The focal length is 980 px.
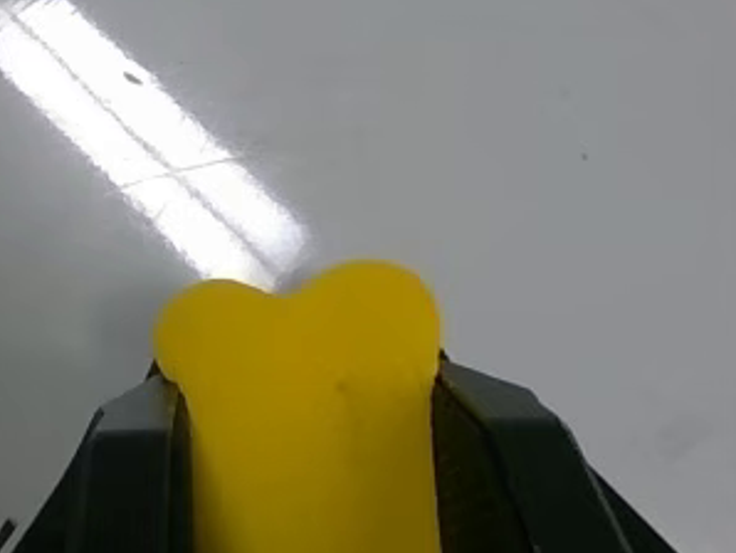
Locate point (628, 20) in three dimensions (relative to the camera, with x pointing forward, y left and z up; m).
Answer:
(0.142, -0.035, 0.035)

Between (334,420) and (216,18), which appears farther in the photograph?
(216,18)

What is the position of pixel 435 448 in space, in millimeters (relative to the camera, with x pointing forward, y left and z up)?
(94, -6, -16)

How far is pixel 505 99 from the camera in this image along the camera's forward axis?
135mm

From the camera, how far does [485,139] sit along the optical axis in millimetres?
133

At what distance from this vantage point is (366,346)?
9.7 cm

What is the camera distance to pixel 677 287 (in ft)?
0.425

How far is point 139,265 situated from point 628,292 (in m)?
0.062

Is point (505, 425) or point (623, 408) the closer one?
point (505, 425)

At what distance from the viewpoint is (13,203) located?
0.127 meters

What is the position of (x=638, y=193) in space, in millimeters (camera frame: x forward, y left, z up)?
(133, -34, 11)

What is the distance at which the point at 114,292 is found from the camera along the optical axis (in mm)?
124

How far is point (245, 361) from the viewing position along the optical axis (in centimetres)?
9.5

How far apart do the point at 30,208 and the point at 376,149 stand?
4.7cm

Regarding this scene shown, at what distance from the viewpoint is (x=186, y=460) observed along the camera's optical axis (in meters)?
0.086

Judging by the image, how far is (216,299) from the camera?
97 millimetres

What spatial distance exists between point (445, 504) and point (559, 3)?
0.079 m

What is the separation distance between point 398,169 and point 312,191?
1.2 centimetres

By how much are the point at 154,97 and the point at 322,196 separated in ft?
0.088

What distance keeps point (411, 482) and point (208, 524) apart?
19 mm
